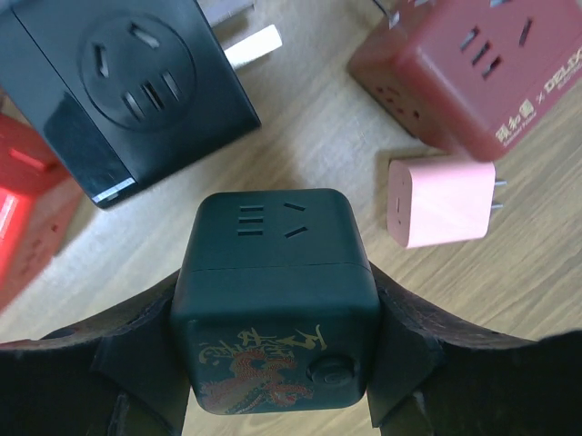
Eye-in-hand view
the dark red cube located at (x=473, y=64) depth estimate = 4.7 inches.
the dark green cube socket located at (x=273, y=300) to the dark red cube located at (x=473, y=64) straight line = 4.0 inches.
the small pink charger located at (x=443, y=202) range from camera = 6.7 inches.
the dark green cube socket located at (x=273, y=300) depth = 3.6 inches.
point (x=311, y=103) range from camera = 6.7 inches.
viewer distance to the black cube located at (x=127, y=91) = 3.9 inches.
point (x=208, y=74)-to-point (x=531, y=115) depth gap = 1.0 inches.
